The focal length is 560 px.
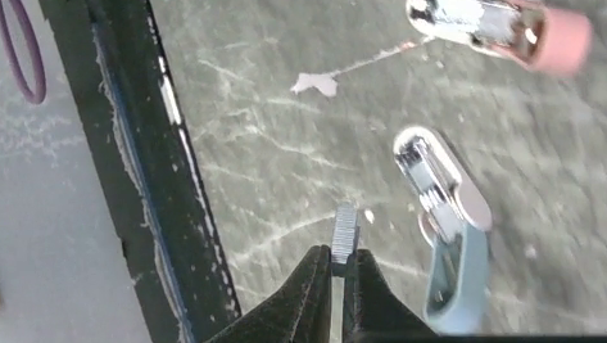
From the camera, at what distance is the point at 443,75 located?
0.912ft

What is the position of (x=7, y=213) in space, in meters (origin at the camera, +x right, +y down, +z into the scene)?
(-0.306, 0.045, 0.612)

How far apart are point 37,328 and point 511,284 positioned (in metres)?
0.538

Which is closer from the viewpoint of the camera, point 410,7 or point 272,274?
point 410,7

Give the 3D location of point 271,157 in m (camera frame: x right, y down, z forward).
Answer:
(-0.019, -0.009, 0.364)

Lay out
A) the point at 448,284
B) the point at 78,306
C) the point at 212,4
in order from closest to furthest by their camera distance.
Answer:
1. the point at 448,284
2. the point at 212,4
3. the point at 78,306

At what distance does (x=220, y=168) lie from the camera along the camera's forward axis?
1.301ft

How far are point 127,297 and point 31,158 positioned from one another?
0.551 ft

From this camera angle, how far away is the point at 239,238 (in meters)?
0.399

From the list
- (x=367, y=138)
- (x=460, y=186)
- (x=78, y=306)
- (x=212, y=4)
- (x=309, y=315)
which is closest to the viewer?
(x=309, y=315)

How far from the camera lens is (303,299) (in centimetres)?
10.4

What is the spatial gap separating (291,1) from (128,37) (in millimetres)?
155

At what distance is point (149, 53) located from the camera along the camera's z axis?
1.368 ft

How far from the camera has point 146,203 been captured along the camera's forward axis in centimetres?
45.0

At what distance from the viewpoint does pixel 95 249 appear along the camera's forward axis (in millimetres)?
515

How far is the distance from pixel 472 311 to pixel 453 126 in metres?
0.099

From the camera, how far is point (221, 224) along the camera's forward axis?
0.407 meters

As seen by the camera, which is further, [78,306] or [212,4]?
[78,306]

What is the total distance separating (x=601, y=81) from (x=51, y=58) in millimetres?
431

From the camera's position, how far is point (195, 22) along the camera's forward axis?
38.2 centimetres

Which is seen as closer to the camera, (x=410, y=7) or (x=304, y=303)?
(x=304, y=303)

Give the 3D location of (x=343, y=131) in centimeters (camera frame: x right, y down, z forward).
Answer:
(2.4, -2.3, 32.4)

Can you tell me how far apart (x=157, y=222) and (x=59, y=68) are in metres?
0.157
